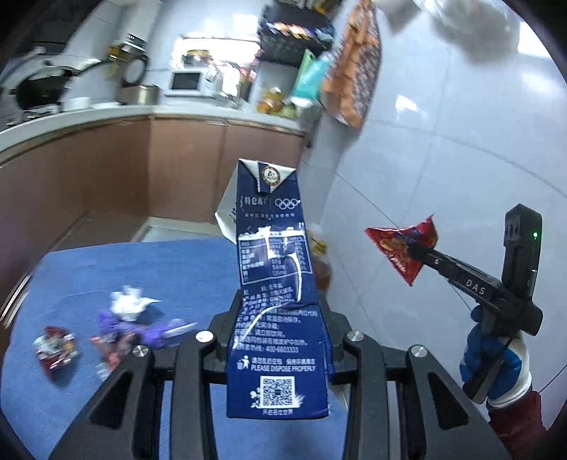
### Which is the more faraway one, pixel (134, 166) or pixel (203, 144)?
pixel (203, 144)

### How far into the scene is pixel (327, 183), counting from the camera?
approx. 1098 millimetres

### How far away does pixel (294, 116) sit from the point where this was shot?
approx. 1170 millimetres

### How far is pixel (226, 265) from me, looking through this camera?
approx. 484 millimetres

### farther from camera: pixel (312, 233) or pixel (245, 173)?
pixel (312, 233)

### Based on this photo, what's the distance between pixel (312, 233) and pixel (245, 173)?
approx. 1032 millimetres

